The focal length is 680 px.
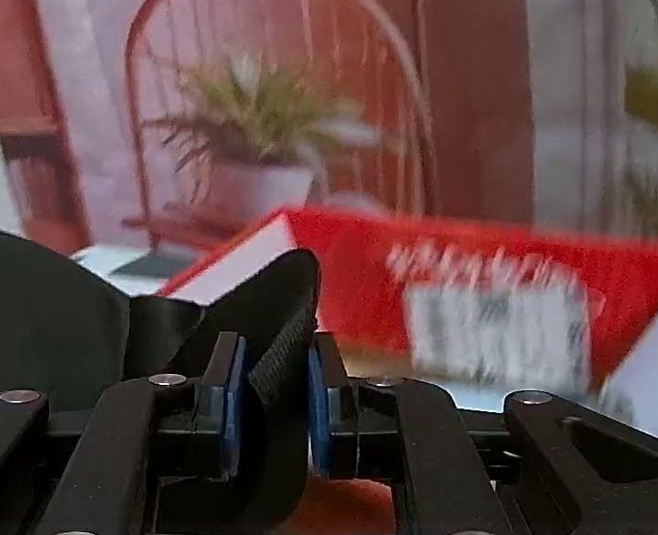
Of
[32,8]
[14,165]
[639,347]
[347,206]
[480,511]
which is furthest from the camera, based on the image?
[14,165]

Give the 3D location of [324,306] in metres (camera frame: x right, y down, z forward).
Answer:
(-0.004, 0.030, 0.523)

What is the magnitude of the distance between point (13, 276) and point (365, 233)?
0.924ft

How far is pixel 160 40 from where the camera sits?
2.560 ft

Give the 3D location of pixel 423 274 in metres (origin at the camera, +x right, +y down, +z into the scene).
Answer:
(0.064, 0.005, 0.464)

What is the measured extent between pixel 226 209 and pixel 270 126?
5.49 inches

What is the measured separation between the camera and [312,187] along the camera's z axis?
0.784 meters

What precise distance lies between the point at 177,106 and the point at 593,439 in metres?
0.797

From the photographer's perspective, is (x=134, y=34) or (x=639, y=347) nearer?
(x=639, y=347)

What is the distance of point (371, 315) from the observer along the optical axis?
503mm

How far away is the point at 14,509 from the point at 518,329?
40.5cm

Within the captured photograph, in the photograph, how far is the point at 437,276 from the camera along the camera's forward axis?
1.503 ft

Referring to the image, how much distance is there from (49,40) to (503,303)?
0.738 meters

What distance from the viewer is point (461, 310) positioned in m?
0.459

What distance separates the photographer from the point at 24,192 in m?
1.027

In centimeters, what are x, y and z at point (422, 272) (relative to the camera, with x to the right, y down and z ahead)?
(6.4, 0.4, 46.4)

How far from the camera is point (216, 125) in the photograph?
0.801 m

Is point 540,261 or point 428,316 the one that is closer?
point 540,261

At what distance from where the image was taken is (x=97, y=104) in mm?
873

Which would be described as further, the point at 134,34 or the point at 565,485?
the point at 134,34

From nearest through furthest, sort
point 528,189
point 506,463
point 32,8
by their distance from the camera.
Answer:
point 506,463
point 528,189
point 32,8

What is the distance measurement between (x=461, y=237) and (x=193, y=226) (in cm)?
53.2

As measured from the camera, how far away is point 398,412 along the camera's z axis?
92 millimetres
